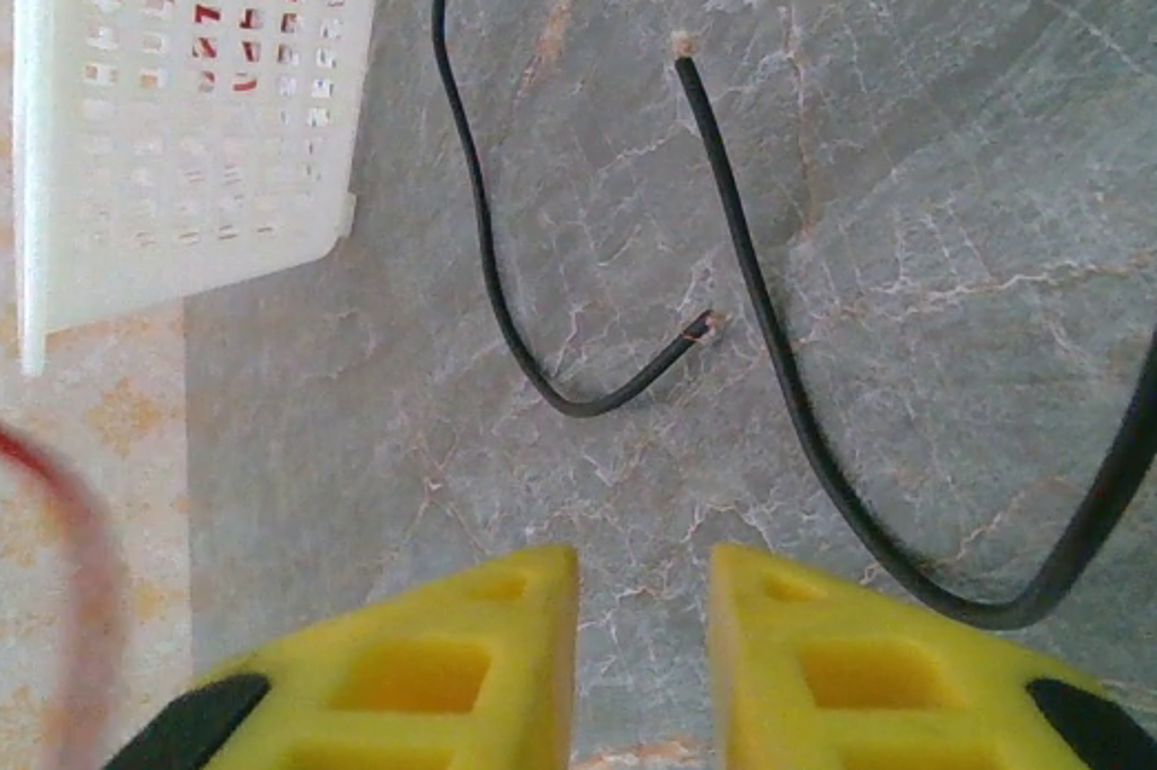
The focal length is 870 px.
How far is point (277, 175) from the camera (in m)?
0.311
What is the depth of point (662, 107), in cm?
18.3
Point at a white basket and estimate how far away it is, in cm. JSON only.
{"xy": [171, 268], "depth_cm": 29.5}
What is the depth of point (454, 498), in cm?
26.3
